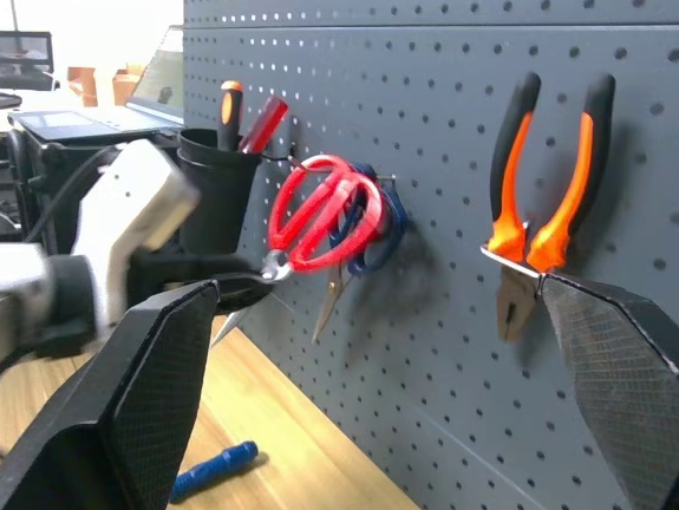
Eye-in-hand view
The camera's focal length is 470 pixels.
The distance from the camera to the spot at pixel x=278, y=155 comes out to 47.6 cm.
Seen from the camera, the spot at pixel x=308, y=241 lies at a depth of 31.3 cm.
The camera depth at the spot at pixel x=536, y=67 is 25.4 cm.
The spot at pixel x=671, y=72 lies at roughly 20.9 cm from the camera.
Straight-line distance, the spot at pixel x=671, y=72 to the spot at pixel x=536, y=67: 6.5 cm.
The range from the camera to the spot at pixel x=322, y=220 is 31.5 cm.
